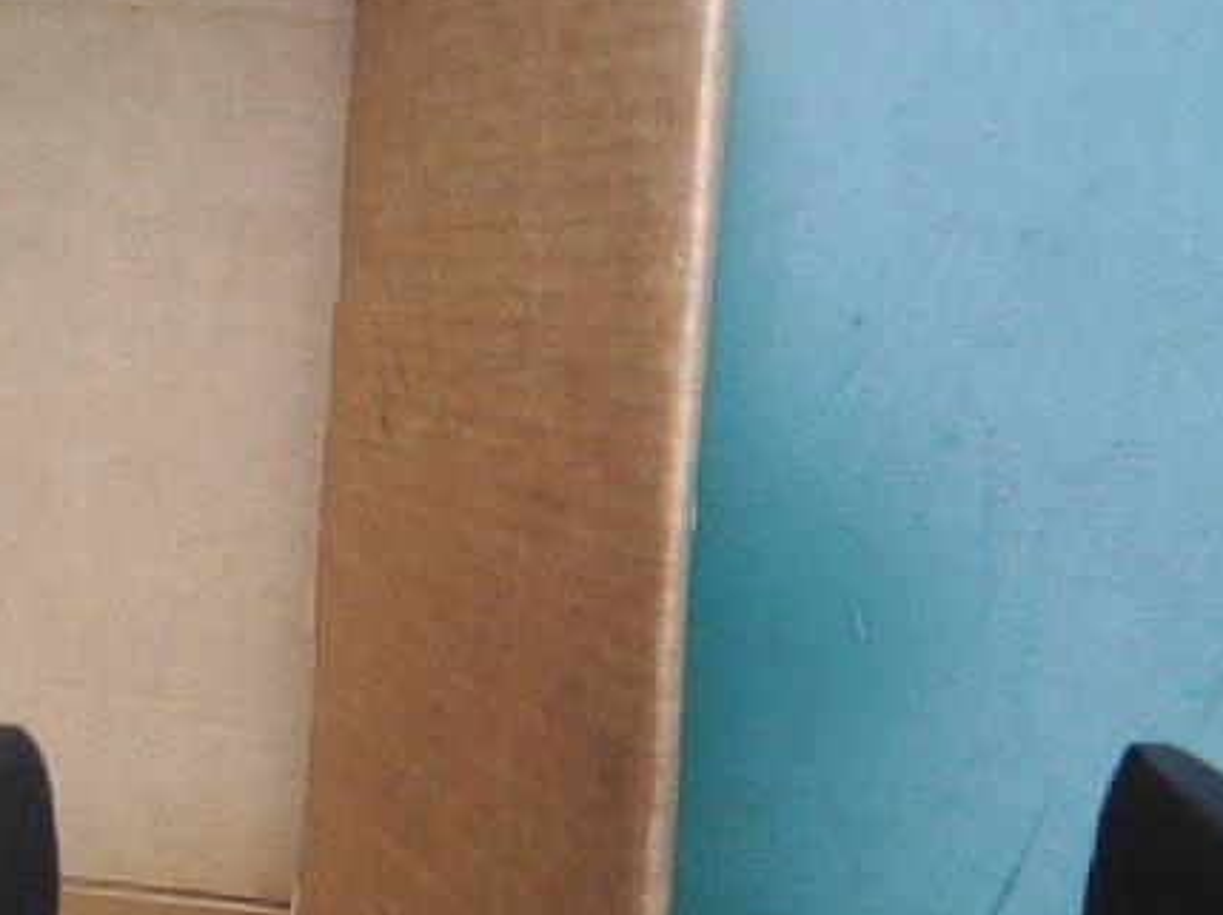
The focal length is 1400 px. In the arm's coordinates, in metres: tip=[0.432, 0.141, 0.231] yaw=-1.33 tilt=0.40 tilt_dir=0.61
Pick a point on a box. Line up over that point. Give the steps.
Box: at (181, 314)
Going straight down, the gripper lands at: (617, 759)
Error right in the image: about -0.097 m
Error up in the image: about 0.061 m
Image right, in the arm's axes = (cos(yaw), sin(yaw)) = (cos(-1.33), sin(-1.33)) = (0.238, -0.971)
Image up, in the arm's axes = (-sin(yaw), cos(yaw)) = (0.971, 0.238)
Move = error right * image right + error up * image up = -0.097 * (0.238, -0.971) + 0.061 * (0.971, 0.238) = (0.036, 0.109) m
Target = tip + move = (0.432, 0.141) + (0.036, 0.109) = (0.468, 0.250) m
Length of the move = sqrt(0.036^2 + 0.109^2) = 0.115 m
Lined up before moving (within 0.02 m)? 0.115 >= 0.02, so no
